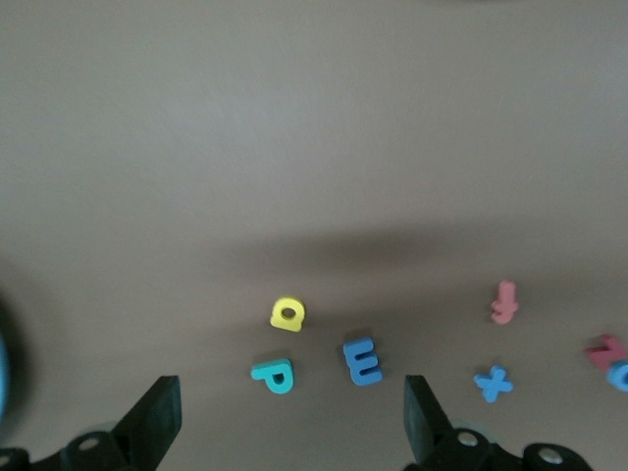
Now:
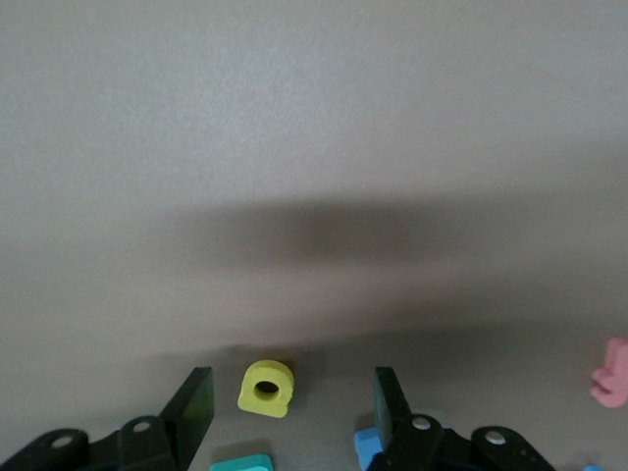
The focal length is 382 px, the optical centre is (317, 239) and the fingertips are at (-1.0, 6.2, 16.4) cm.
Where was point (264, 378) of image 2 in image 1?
[287, 305]
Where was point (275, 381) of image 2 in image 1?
[293, 307]
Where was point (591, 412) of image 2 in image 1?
[492, 329]
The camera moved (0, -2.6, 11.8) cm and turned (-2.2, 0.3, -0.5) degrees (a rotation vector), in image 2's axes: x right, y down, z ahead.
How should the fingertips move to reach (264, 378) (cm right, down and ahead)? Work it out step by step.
Same point in image 1: (287, 305)
Lens distortion: small
Without the rotation = (287, 305) rotated by (2.2, -0.3, 0.5) degrees = (285, 290)
Disparity in y = 290 - 378 = -88 px
Pixels from centre = 290 - 239 = 51 px
Depth = (focal length * move down - pixels from centre * move ahead) / disparity = (382 * (-2.6) - 51 * 11.8) / (-88) = (-993.2 - 601.8) / (-88) = -1595 / (-88) = 18.1 cm
Right of the camera = (x - centre x) * depth / focal length = (264 - 317) * 18.1 / 382 = -2.5 cm
Down from the camera = (y - centre y) * depth / focal length = (378 - 239) * 18.1 / 382 = 6.6 cm
Offset = (right, down, depth) - fingertips = (-2.5, 6.6, 18.1) - (-1.0, 6.2, 16.4) = (-1.5, 0.4, 1.7) cm
Would closing now pinch that exact spot? no
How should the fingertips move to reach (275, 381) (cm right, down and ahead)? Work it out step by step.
Same point in image 1: (293, 307)
Lens distortion: small
Without the rotation = (293, 307) rotated by (2.2, -0.3, 0.5) degrees = (291, 292)
Disparity in y = 292 - 381 = -89 px
Pixels from centre = 292 - 239 = 53 px
Depth = (focal length * move down - pixels from centre * move ahead) / disparity = (382 * (-2.6) - 53 * 11.8) / (-89) = (-993.2 - 625.4) / (-89) = -1618.6 / (-89) = 18.2 cm
Right of the camera = (x - centre x) * depth / focal length = (275 - 317) * 18.2 / 382 = -2.0 cm
Down from the camera = (y - centre y) * depth / focal length = (381 - 239) * 18.2 / 382 = 6.8 cm
Offset = (right, down, depth) - fingertips = (-2.0, 6.8, 18.2) - (-1.0, 6.2, 16.4) = (-1.0, 0.6, 1.8) cm
Would closing now pinch that exact spot? no
